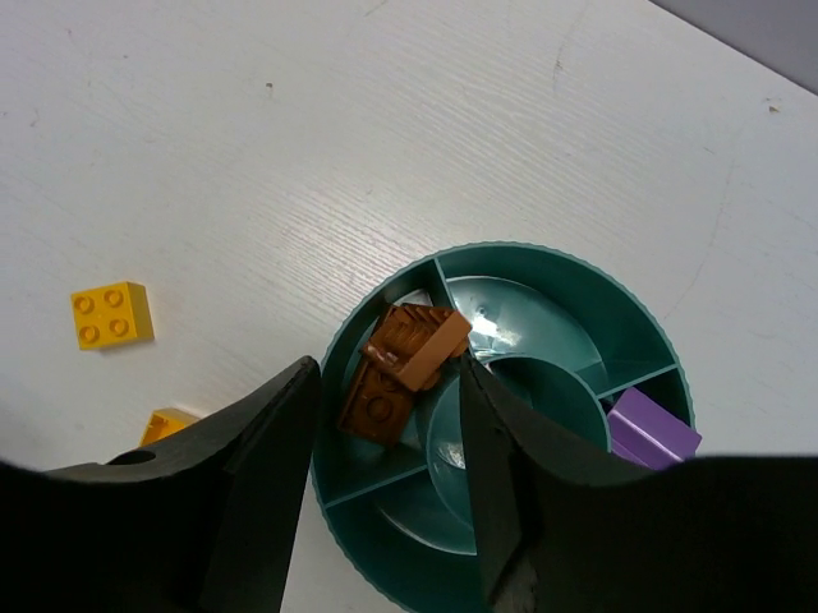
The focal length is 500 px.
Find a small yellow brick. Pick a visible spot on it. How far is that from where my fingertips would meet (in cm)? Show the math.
Where the fingertips would meet: at (388, 369), depth ≈ 14.9 cm
Small yellow brick: at (111, 316), depth ≈ 26.6 cm
Ahead = object depth − fingertip depth = 26.6 − 14.9 = 11.7 cm
Right of the fingertips ≈ -15.3 cm
Down from the fingertips ≈ -1.5 cm
Total distance = √(ahead² + right² + down²) = √(11.7² + (-15.3)² + (-1.5)²) = 19.3 cm
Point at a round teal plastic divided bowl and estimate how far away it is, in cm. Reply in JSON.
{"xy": [560, 332], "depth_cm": 25.8}
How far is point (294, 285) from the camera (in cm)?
28.8
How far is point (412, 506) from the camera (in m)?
0.24
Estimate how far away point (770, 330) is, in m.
0.29
